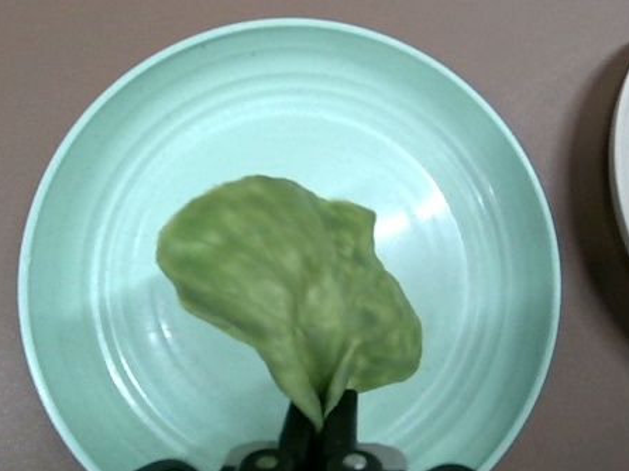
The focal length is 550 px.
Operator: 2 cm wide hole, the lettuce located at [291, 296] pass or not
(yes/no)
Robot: No.
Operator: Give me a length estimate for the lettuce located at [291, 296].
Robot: At full length, the lettuce located at [291, 296] measures close to 6.4 cm.
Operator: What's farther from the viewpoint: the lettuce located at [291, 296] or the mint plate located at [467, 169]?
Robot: Comparing the lettuce located at [291, 296] with the mint plate located at [467, 169], the object at greater depth is the mint plate.
